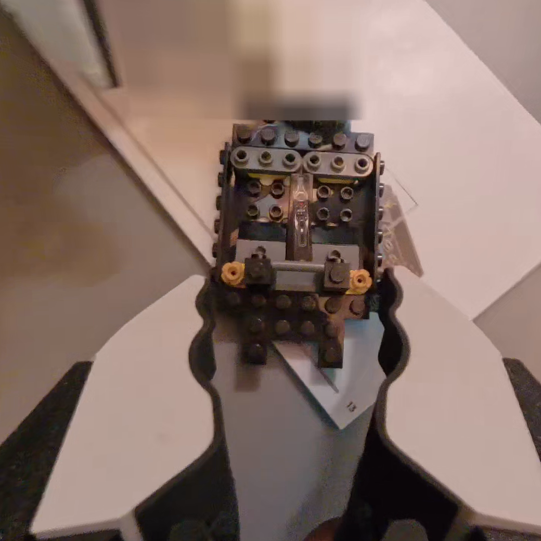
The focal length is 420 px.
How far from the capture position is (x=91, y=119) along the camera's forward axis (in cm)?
16.5

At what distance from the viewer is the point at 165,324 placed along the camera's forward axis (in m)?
0.104

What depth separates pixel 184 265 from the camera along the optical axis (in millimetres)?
151

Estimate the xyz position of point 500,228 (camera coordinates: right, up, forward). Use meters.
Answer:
(0.085, 0.014, 0.149)

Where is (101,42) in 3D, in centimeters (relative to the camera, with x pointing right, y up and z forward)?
(-3.8, 5.1, 10.4)

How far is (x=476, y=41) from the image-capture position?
0.167 m

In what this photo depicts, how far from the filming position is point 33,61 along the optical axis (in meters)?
0.170

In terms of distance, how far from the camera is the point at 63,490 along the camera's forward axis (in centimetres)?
6.5

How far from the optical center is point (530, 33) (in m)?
0.167

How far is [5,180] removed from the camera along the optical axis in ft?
0.527

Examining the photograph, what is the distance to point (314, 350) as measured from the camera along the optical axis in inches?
5.56

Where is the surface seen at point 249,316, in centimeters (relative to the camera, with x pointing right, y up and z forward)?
(-0.6, -1.6, 13.9)
